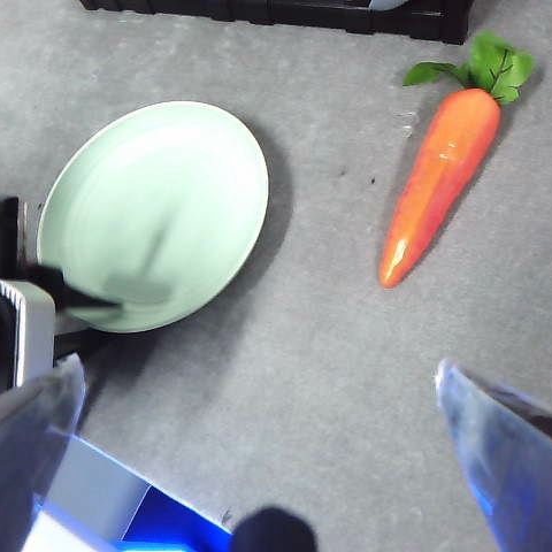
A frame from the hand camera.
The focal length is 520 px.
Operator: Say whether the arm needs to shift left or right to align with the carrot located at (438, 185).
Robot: Right, I think.
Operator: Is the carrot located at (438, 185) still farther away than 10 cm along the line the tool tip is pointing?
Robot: yes
